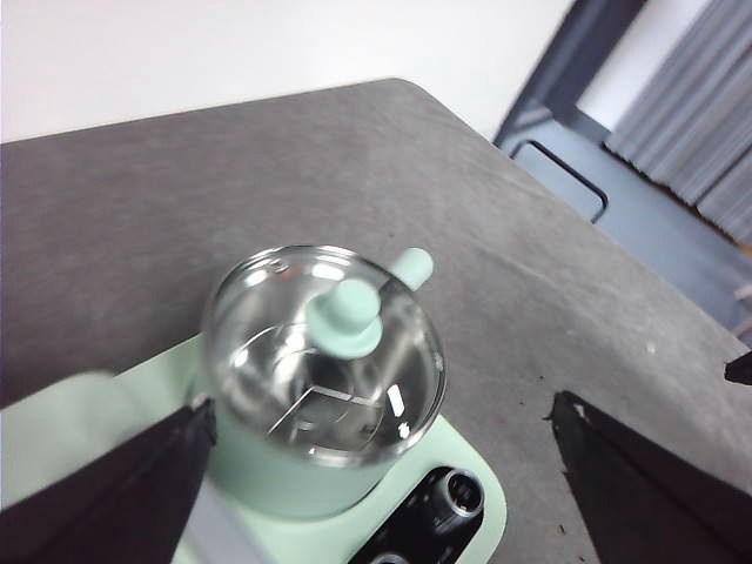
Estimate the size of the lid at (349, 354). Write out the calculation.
Actual size ≈ 15.0 cm
Endpoints: (206, 361), (441, 350)
Size in the image = √((441 − 206)² + (361 − 350)²) = 235 px
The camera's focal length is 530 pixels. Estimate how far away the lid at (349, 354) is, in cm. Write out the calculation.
Depth = focal length × actual size ÷ size in the image = 530 × 15.0 ÷ 235 = 33.8 cm
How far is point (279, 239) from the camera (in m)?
0.58
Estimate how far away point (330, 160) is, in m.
0.72
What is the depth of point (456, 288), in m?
0.64
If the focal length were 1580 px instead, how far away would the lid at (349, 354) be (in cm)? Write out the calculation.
Depth = focal length × actual size ÷ size in the image = 1580 × 15.0 ÷ 235 = 100.9 cm
